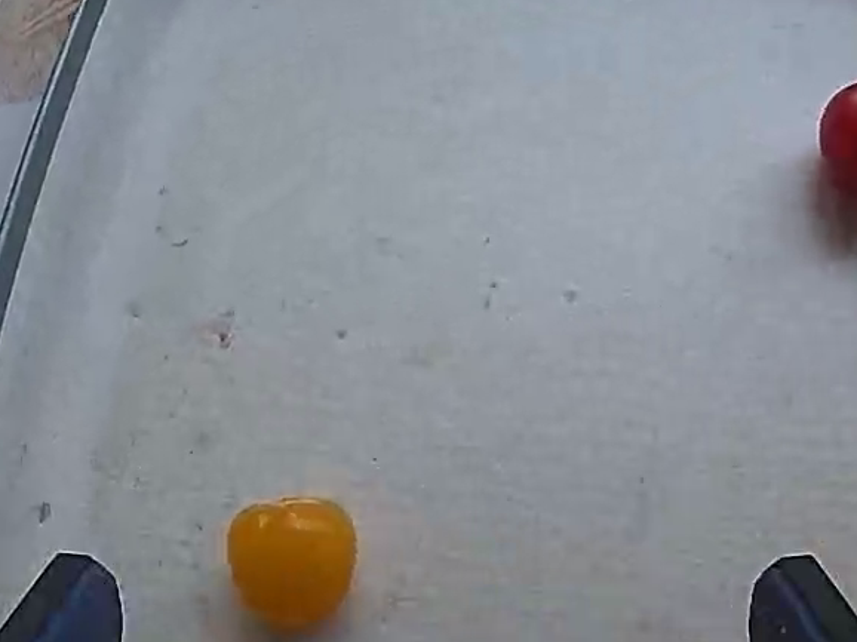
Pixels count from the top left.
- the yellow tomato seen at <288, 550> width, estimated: 0.8 in
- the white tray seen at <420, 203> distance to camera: 7.0 in
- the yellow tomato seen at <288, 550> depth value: 5.5 in
